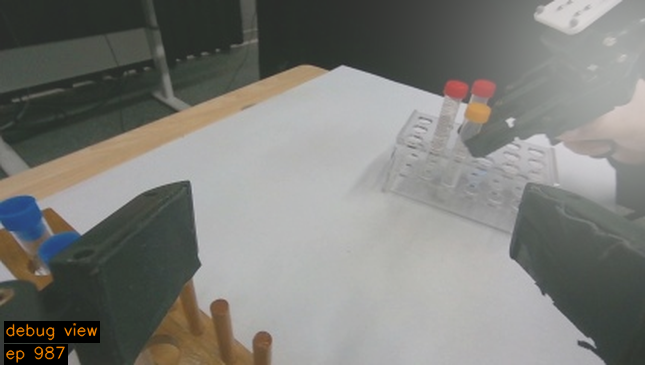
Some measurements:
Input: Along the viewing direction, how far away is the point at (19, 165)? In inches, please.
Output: ~50.6 inches
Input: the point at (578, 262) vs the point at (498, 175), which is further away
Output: the point at (498, 175)
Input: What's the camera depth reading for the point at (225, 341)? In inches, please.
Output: ~7.6 inches
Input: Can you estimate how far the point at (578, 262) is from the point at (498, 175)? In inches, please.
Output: ~10.7 inches
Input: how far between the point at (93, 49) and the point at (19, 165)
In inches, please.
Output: ~22.8 inches
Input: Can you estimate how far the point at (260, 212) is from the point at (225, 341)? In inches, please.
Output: ~6.5 inches
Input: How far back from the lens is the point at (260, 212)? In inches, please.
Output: ~13.6 inches
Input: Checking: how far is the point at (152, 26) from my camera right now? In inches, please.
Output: ~61.2 inches
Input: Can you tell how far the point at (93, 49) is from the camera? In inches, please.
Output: ~57.5 inches
